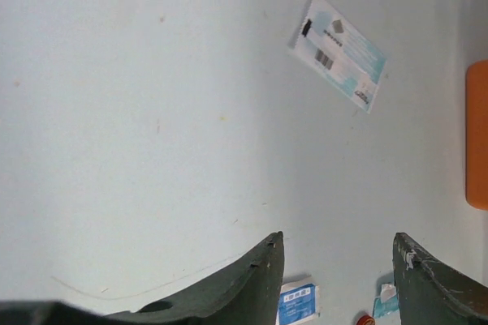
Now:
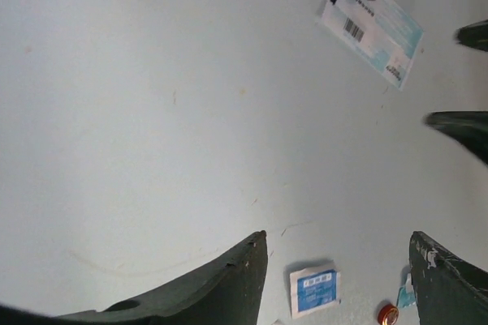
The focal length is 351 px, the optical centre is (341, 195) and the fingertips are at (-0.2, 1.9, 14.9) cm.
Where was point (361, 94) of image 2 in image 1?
[333, 117]
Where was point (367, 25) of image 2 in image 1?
[336, 55]
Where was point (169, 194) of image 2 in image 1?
[152, 218]
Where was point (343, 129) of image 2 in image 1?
[317, 150]
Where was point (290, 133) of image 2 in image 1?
[268, 155]
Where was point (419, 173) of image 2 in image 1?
[389, 188]
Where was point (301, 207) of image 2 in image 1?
[280, 224]
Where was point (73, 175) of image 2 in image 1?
[58, 202]
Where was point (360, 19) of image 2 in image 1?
[330, 50]
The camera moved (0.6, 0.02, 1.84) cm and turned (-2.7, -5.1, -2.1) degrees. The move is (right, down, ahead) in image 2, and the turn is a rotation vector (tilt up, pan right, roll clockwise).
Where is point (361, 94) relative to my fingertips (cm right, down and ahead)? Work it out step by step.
In image 1: (333, 117)
Lens distortion: small
Without the rotation = (333, 117) rotated by (2.7, 5.1, 2.1) degrees = (368, 100)
Disparity in x = 368 - 361 = 7 px, too small to triangulate
Depth by eye ≈ 30.0 cm
Right of the camera = (x - centre x) · depth / focal length = (361 - 341) · 30.0 / 351 = 1.7 cm
Down from the camera = (y - centre y) · depth / focal length = (94 - 195) · 30.0 / 351 = -8.6 cm
From the fingertips = (right, down, depth) - fingertips = (1.7, -8.6, 30.0) - (-0.2, 1.9, 14.9) = (1.9, -10.5, 15.1) cm
Would the fingertips close on that exact spot? no
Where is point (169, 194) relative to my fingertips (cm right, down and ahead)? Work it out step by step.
In image 1: (152, 218)
Lens distortion: small
Without the rotation = (152, 218) rotated by (2.7, 5.1, 2.1) degrees = (190, 195)
Disparity in x = 190 - 169 = 21 px
Pixels from centre = 190 - 341 = -151 px
Depth = (focal length · move right - pixels from centre · move ahead) / disparity = (351 · 0.6 - (-151) · 1.84) / 21 = (210.6 - (-277.84)) / 21 = 488.44 / 21 = 23.3 cm
Right of the camera = (x - centre x) · depth / focal length = (169 - 341) · 23.3 / 351 = -11.4 cm
Down from the camera = (y - centre y) · depth / focal length = (194 - 195) · 23.3 / 351 = -0.1 cm
From the fingertips = (right, down, depth) - fingertips = (-11.4, -0.1, 23.3) - (-0.2, 1.9, 14.9) = (-11.2, -2.0, 8.4) cm
Would the fingertips close on that exact spot? no
